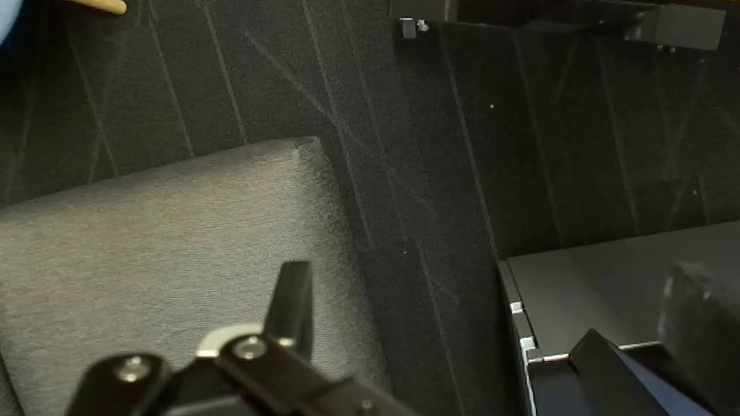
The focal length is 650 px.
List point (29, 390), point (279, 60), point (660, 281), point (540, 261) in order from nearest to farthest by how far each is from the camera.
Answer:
1. point (660, 281)
2. point (29, 390)
3. point (540, 261)
4. point (279, 60)

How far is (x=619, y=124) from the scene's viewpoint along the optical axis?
1414 mm

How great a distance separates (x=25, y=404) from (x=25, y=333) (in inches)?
5.66

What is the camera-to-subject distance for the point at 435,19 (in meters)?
1.34

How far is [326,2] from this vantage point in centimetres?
143.8

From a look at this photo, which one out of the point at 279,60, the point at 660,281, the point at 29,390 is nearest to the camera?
the point at 660,281

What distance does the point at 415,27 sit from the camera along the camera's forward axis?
139.2 centimetres

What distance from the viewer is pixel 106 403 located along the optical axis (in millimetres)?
99

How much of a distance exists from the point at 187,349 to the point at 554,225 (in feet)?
2.74

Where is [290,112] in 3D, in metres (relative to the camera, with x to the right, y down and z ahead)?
(-0.183, -0.220, 1.495)

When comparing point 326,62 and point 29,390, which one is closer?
point 29,390

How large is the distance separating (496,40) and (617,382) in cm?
84.8

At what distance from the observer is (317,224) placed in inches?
45.51

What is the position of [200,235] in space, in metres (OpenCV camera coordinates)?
(-0.292, 0.047, 1.122)

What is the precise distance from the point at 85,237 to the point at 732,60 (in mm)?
1325

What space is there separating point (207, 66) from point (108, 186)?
1.392 feet

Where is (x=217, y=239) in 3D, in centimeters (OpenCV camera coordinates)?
(-26.2, 5.3, 111.8)

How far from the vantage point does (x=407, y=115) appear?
1.46 meters

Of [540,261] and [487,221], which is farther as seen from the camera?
[487,221]

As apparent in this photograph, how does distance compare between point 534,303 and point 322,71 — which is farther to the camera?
point 322,71

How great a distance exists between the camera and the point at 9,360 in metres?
1.22

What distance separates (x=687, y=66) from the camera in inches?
54.15

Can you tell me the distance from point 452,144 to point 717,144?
0.56m
